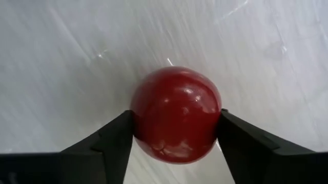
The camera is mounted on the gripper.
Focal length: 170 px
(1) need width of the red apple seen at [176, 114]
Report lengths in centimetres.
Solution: 5.2
